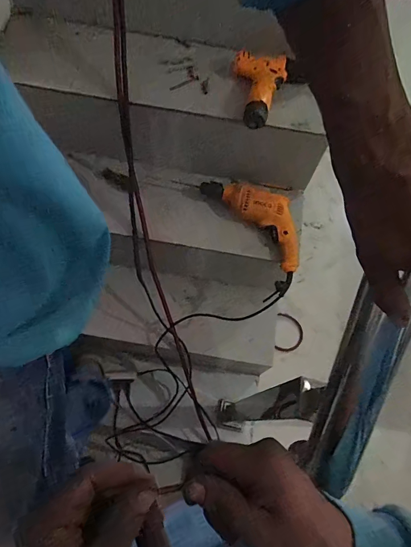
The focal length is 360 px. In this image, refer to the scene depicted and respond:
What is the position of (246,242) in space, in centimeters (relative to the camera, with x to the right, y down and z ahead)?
(10.8, -8.1, 95.1)

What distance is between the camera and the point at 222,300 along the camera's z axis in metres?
1.125

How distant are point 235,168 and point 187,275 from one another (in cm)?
34.3

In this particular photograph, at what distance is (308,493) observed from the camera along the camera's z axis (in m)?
0.264

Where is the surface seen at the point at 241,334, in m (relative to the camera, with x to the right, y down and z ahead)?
(0.108, 0.183, 1.081)

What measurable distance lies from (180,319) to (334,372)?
73.3 cm

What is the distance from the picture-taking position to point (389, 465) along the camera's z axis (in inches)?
57.56

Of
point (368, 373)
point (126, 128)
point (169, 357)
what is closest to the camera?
point (368, 373)

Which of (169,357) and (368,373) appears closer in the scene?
(368,373)

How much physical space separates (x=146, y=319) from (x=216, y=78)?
653mm

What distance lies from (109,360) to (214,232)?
1.797ft

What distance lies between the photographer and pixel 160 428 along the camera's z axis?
1.157 meters

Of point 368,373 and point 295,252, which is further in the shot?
point 295,252

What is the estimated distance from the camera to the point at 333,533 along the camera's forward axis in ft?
0.831

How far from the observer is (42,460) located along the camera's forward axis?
0.475 meters

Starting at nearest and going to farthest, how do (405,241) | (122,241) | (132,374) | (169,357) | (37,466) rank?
(405,241) → (37,466) → (122,241) → (169,357) → (132,374)

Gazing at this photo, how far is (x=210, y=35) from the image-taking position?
850 millimetres

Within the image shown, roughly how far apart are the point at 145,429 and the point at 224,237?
0.666 meters

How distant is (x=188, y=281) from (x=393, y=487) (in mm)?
1202

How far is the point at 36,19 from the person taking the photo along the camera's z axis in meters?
0.838

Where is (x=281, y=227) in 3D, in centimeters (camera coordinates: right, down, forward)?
(19.6, -12.0, 93.4)

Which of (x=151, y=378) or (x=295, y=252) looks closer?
(x=295, y=252)

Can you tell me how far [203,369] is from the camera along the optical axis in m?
1.187
